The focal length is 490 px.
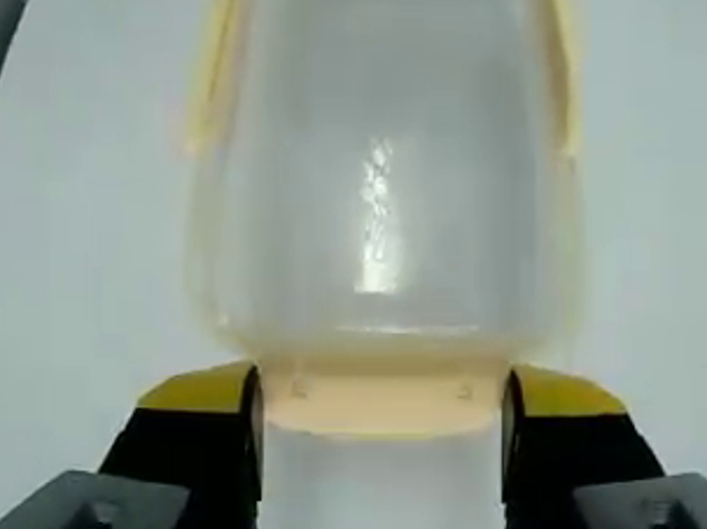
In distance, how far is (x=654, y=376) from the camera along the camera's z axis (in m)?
0.19

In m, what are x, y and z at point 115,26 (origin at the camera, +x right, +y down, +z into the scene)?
(-0.140, -0.129, 0.236)

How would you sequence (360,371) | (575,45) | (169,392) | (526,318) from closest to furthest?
(169,392) < (360,371) < (526,318) < (575,45)

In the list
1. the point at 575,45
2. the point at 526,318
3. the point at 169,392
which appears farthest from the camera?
the point at 575,45

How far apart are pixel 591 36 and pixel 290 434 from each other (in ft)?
0.79

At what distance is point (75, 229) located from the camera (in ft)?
0.73

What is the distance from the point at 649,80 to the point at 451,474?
0.21 meters

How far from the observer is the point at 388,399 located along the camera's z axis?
122mm

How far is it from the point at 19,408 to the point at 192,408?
0.648ft

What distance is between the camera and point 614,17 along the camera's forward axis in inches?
8.41

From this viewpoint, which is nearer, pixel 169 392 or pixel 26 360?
pixel 169 392

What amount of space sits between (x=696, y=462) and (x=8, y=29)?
482 mm

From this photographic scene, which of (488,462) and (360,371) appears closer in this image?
(360,371)

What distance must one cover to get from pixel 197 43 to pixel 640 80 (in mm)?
233

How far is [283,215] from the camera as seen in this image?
0.628 ft

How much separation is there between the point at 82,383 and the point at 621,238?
0.862 ft

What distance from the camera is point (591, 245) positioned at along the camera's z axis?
0.20 m

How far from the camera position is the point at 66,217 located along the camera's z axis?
224mm

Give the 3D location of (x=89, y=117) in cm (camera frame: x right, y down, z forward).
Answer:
(-14.3, -7.2, 23.0)

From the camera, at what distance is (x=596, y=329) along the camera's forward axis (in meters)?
0.20

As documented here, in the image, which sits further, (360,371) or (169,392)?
(360,371)

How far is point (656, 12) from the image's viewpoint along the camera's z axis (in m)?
0.21

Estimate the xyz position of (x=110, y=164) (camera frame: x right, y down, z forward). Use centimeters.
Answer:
(-12.3, -4.5, 22.5)
